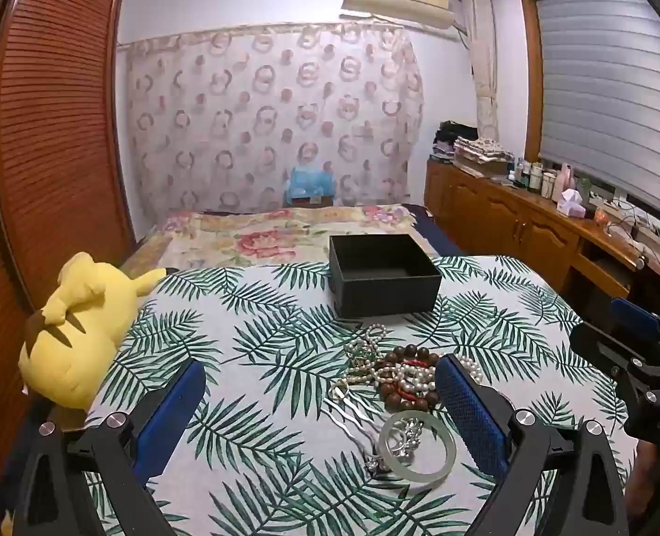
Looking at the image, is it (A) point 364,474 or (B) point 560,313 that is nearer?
(A) point 364,474

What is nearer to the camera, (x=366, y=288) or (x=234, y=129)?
(x=366, y=288)

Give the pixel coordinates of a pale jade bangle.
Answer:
[416, 449]

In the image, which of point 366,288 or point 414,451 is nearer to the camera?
point 414,451

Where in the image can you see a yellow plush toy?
(79, 329)

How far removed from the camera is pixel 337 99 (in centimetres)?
190.0

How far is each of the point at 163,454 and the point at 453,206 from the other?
7.174ft

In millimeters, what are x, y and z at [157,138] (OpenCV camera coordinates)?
(-1314, -1013, 1745)

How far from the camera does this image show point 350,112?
1960 mm

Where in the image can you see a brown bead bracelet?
[414, 357]

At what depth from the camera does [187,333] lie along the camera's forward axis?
0.319 metres

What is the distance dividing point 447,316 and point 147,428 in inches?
14.46

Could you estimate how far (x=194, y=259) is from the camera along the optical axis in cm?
106.8

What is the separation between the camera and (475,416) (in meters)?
0.073

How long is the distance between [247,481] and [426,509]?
14.4cm

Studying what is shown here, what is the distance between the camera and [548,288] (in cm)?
41.6

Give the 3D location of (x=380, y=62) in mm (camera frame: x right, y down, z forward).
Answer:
(405, -1593, 1777)

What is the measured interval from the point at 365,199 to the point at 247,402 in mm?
2184

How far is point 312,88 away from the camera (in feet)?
6.003

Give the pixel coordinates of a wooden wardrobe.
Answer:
[51, 125]

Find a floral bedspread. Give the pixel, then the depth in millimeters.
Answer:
(265, 237), 1280 millimeters

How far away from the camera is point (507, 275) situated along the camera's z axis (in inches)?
17.80

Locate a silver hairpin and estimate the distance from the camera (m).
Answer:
(348,421), 0.229 m
